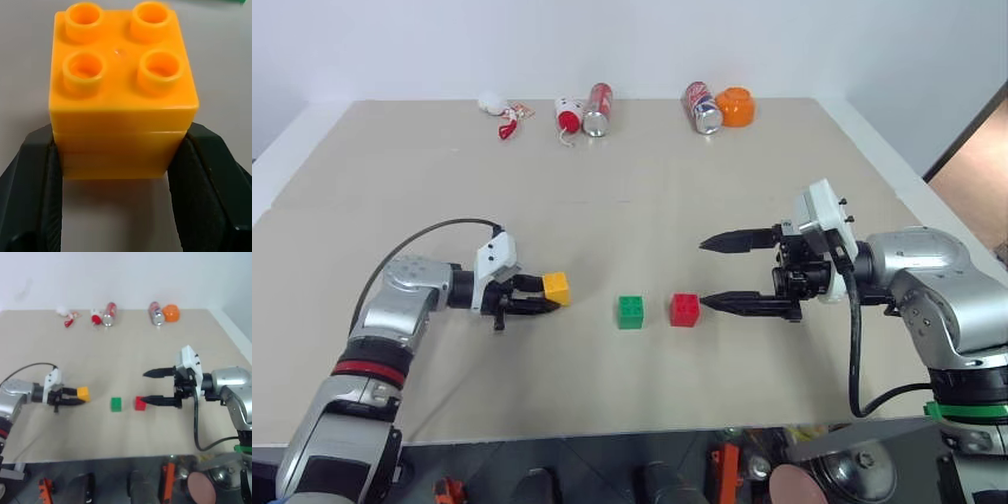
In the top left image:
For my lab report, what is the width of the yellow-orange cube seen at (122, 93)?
3.4 centimetres
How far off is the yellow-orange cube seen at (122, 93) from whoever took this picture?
7.3 centimetres
